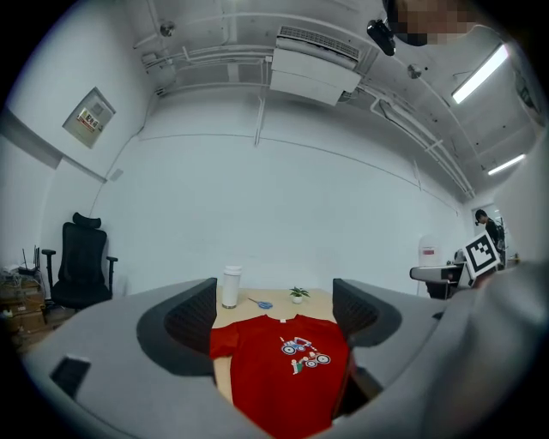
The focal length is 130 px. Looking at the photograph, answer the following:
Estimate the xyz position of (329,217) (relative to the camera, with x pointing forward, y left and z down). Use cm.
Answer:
(112.0, -47.7, -1.2)

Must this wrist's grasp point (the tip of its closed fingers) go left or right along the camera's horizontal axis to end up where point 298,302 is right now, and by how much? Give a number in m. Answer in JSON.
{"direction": "right", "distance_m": 0.115}

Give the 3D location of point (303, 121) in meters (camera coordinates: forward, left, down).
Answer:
(1.352, -0.322, -1.195)

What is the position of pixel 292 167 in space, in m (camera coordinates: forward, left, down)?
(1.178, -0.152, -0.486)

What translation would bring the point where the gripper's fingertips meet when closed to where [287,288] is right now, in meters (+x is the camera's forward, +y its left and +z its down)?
(0.835, -0.078, 0.497)

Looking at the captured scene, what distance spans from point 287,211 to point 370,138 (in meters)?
1.74

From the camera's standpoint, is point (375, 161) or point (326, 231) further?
point (375, 161)

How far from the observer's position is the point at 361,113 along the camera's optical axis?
1.61m

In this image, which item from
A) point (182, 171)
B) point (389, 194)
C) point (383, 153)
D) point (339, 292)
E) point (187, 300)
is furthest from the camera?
point (383, 153)

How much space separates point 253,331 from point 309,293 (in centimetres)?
60.3

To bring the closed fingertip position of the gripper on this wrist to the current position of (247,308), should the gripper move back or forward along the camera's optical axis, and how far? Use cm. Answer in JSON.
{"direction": "forward", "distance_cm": 42.7}

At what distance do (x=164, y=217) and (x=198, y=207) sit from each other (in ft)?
1.14

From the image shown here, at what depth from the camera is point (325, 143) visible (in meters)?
1.31

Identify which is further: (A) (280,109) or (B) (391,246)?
(A) (280,109)

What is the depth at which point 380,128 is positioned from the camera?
5.270ft

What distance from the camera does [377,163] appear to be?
1379 mm

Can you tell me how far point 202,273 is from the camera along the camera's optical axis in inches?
34.99

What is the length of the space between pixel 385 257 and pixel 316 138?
1524 mm

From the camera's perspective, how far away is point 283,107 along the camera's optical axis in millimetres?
1375

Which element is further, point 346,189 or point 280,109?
point 280,109

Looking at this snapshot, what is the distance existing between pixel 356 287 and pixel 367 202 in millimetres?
1468

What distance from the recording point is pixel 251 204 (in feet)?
3.46

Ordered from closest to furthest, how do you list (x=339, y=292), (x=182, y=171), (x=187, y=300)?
(x=187, y=300)
(x=339, y=292)
(x=182, y=171)

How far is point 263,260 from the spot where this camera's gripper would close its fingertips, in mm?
912

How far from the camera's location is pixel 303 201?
111.8cm

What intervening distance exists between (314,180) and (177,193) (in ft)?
4.15

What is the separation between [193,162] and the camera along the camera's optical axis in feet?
3.50
